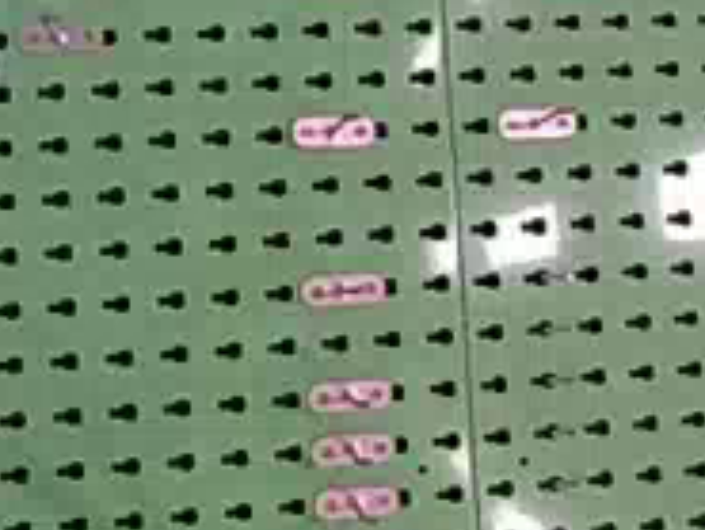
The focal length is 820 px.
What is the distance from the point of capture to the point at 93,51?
0.76 m

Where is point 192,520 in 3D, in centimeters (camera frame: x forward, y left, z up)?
(76.7, 15.0, -23.9)

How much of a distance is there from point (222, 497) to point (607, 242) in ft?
1.45

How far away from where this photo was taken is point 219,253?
0.77m

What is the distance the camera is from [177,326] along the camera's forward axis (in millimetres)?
760

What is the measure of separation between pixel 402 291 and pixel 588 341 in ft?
0.62

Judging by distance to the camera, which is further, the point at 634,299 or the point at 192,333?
the point at 634,299

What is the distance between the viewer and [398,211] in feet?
2.58

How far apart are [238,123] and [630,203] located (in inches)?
15.38

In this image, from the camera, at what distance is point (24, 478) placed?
0.75 m

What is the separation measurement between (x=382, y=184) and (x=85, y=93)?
0.29 meters

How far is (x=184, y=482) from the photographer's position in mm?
756

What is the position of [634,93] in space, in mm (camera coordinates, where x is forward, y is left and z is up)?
(818, -280, 170)

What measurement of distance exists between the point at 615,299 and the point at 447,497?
0.25 m

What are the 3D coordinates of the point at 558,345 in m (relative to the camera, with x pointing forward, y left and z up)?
(0.801, -0.199, -0.078)

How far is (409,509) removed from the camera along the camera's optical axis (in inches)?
30.64

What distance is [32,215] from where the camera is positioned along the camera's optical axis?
749mm

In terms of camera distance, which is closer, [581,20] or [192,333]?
[192,333]

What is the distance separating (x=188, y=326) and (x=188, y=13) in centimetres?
29.4

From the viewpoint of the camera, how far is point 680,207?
2.688 ft

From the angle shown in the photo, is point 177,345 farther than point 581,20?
No
